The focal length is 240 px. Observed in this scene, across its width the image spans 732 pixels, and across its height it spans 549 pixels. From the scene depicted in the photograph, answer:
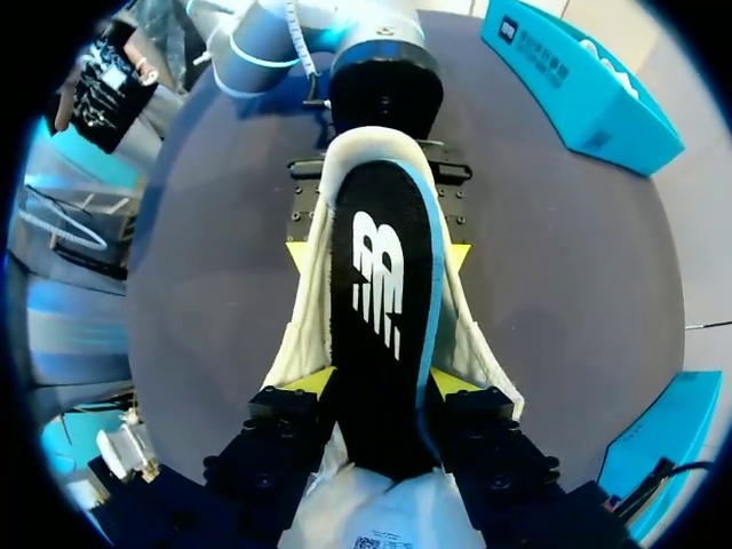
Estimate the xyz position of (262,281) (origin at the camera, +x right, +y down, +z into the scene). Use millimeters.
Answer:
(-106, 1, 195)

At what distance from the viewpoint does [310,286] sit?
0.11 meters

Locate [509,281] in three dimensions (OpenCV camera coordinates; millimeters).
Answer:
(111, 1, 190)

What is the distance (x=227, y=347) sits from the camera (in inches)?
7.27

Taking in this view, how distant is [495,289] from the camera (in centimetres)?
18.9

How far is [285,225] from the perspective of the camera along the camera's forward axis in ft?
0.67

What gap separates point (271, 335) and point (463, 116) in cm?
31.0

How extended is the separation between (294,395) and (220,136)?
34.3 cm

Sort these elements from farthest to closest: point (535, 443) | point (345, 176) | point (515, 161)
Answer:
point (515, 161)
point (535, 443)
point (345, 176)

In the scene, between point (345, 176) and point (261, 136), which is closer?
point (345, 176)

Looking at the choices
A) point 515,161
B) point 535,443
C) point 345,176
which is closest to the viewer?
point 345,176

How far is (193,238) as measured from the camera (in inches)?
8.05

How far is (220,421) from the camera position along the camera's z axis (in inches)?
6.75

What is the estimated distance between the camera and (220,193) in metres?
0.21

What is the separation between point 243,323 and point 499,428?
207 millimetres

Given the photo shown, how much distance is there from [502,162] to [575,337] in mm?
197

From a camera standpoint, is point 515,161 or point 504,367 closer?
point 504,367

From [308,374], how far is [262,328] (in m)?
0.11

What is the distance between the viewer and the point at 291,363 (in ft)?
0.32

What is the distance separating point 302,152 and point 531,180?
0.808 ft

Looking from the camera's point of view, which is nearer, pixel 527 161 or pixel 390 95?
pixel 390 95

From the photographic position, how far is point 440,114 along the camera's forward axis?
0.22 m

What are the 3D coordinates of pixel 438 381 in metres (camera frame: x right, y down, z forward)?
(0.024, 0.043, 0.095)
